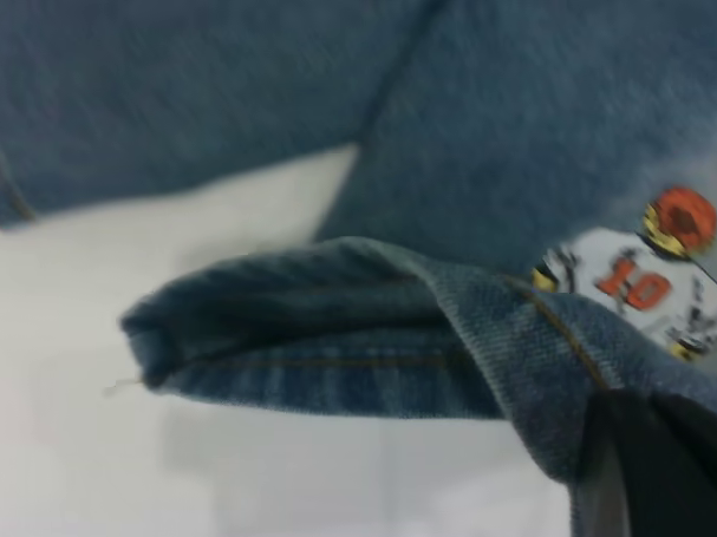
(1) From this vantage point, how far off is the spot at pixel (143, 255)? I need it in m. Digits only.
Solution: 0.293
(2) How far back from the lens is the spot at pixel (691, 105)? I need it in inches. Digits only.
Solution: 11.4
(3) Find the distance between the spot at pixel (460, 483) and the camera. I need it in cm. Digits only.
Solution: 30.4
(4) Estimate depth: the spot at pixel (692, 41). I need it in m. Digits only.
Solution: 0.293
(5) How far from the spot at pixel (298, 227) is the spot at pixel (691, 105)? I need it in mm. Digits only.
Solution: 164
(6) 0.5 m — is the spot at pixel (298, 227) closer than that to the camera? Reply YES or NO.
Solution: YES
